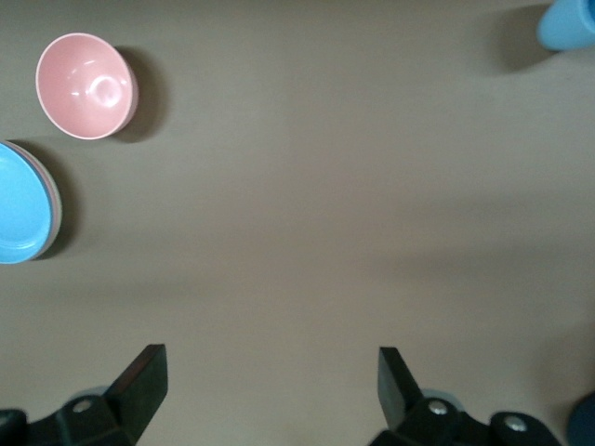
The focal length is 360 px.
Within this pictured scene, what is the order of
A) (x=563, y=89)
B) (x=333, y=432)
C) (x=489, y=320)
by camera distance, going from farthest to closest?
1. (x=333, y=432)
2. (x=489, y=320)
3. (x=563, y=89)

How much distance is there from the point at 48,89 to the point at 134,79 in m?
0.12

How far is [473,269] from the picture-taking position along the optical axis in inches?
21.17

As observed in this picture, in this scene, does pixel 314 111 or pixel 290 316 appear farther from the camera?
pixel 290 316

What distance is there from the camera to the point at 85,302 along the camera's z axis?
611 millimetres

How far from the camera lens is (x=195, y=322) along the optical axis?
1.969 feet

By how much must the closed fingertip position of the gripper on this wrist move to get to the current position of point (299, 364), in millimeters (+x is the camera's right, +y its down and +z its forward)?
(11, 174, 435)

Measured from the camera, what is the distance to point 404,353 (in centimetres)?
57.7

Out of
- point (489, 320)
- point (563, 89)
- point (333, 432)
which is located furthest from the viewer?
point (333, 432)

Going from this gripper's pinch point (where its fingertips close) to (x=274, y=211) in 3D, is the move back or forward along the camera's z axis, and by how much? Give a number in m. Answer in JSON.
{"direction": "forward", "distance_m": 0.381}

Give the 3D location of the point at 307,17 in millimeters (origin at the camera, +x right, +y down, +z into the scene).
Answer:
(10, -282, 485)

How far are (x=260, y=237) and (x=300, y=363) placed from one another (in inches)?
8.86

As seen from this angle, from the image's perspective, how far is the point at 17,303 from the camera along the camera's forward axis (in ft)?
2.05

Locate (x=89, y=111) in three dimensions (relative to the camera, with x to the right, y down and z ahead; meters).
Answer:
(-0.310, -0.166, 0.526)

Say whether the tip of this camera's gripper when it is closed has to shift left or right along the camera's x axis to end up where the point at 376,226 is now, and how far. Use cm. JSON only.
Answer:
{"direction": "right", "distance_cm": 12.5}

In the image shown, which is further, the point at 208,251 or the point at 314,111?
the point at 208,251

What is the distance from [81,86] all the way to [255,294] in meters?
0.40

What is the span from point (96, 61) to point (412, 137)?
458 mm

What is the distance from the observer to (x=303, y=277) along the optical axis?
1.851ft

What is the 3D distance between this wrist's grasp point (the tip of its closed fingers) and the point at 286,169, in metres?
0.39

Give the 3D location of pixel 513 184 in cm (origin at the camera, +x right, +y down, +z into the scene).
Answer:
(30.3, -5.7, 50.6)

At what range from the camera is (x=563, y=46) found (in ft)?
1.44

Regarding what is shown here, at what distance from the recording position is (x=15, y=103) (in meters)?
0.55

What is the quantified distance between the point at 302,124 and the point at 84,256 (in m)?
0.42

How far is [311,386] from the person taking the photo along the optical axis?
0.61m

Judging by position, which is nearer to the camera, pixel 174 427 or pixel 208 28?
pixel 208 28

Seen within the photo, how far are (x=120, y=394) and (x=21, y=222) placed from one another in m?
0.61
